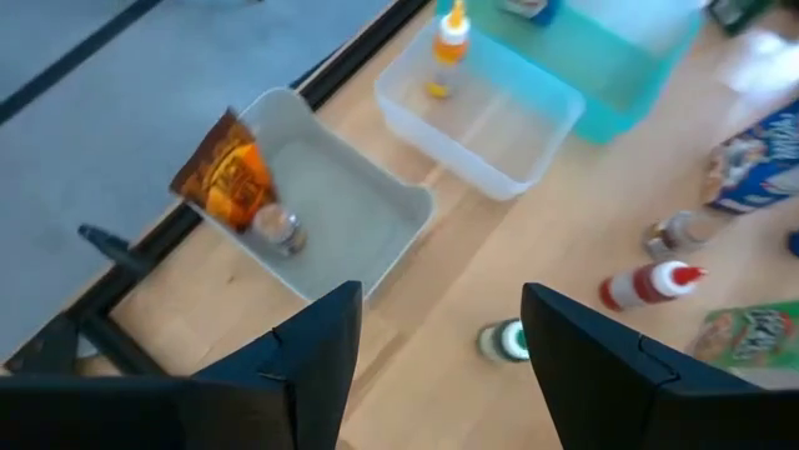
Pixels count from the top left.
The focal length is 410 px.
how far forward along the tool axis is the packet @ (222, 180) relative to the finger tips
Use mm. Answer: Looks like 237mm.
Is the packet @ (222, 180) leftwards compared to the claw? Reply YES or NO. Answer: YES.
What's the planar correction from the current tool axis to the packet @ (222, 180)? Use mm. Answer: Move the gripper 164mm left and 23mm down.
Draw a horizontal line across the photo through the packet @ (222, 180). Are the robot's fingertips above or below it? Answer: In the photo, the robot's fingertips are below the packet @ (222, 180).
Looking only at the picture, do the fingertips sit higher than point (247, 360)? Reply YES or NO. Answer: YES.
